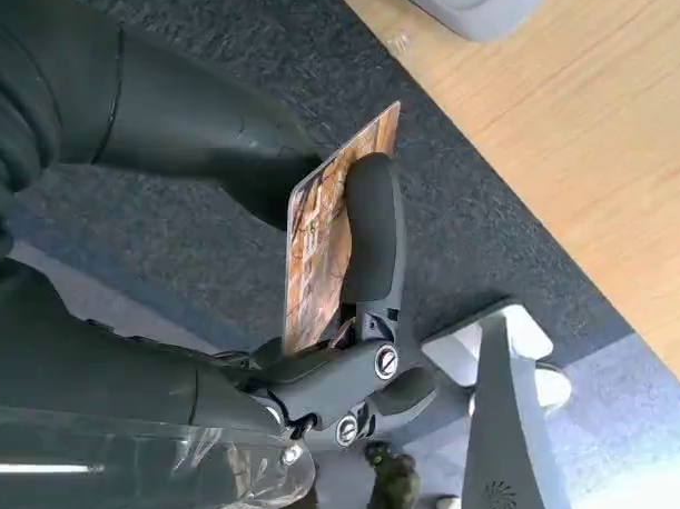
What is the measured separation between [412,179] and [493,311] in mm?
513

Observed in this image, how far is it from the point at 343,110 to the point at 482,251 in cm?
54.0

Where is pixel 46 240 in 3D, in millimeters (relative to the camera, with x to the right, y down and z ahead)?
(-744, -35, 1224)

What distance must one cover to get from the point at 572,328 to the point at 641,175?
54.06 inches

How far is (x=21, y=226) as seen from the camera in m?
1.195

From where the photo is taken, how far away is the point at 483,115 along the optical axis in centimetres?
24.4

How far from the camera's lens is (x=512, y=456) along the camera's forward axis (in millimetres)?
1119

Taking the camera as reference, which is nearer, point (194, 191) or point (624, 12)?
point (624, 12)

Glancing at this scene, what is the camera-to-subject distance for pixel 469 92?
0.237 m

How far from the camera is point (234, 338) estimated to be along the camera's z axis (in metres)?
1.501

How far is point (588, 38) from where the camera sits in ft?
0.725

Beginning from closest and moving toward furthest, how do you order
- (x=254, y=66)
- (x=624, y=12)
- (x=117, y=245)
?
(x=624, y=12) < (x=254, y=66) < (x=117, y=245)

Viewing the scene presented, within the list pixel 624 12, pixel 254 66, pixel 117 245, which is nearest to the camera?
pixel 624 12

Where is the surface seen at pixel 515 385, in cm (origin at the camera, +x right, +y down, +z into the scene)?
(46.0, 34.2, 124.6)

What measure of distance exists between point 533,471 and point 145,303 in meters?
1.101

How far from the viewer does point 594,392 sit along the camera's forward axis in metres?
1.731

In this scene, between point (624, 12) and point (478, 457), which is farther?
point (478, 457)

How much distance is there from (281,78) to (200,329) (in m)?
0.821

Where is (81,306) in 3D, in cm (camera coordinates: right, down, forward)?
(-73.8, 14.8, 138.1)

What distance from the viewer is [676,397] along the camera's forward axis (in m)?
1.762

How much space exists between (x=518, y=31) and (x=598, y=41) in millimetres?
40

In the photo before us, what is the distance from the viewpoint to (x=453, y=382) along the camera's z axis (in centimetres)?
165.9

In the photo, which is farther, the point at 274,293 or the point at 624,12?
the point at 274,293
